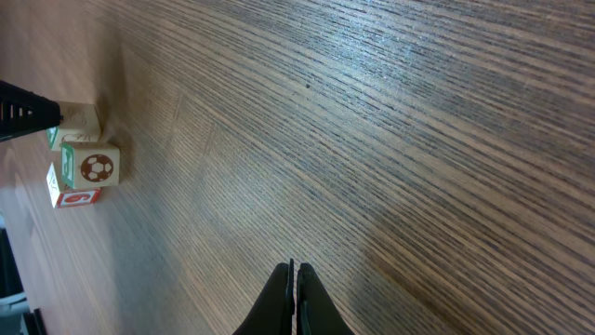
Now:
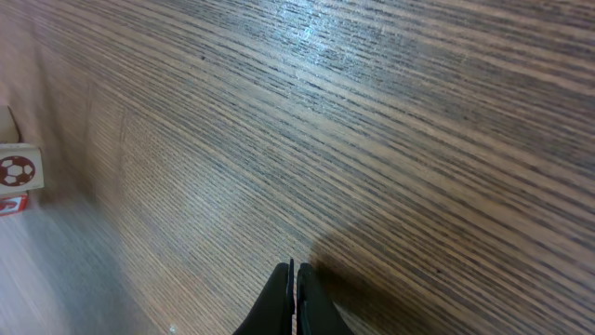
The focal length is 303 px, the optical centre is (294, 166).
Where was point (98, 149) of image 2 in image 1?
[179, 157]
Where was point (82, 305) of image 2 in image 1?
[140, 300]
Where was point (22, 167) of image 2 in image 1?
[103, 165]
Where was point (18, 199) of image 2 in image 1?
[92, 192]
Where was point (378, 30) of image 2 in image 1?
[517, 83]
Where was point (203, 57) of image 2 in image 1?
[307, 85]
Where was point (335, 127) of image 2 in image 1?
[451, 172]
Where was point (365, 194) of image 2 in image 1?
[480, 244]
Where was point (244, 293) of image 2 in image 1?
hidden
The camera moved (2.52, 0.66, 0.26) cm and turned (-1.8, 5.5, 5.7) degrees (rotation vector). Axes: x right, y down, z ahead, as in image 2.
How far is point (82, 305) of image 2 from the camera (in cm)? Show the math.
Match in image 1: (140, 300)
Lens distortion: small
With the camera's turn undone = (140, 300) rotated by (1.8, -5.5, -5.7) degrees = (119, 312)
Parallax in x = 119 - 82 = 37 px
Pixels from centre = 119 - 294 = -175 px
Depth = (focal length · move right - pixels from centre · move ahead) / parallax = (303 · 2.52 - (-175) · 0.26) / 37 = (763.56 - (-45.5)) / 37 = 809.06 / 37 = 21.9 cm
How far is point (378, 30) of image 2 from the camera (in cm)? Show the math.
Match in image 1: (517, 83)
Lens distortion: small
With the camera's turn undone = (517, 83) rotated by (1.8, -5.5, -5.7) degrees = (468, 59)
Parallax in x = 468 - 378 = 90 px
Pixels from centre = 468 - 294 = 174 px
Depth = (focal length · move right - pixels from centre · move ahead) / parallax = (303 · 2.52 - 174 · 0.26) / 90 = (763.56 - 45.24) / 90 = 718.32 / 90 = 8.0 cm
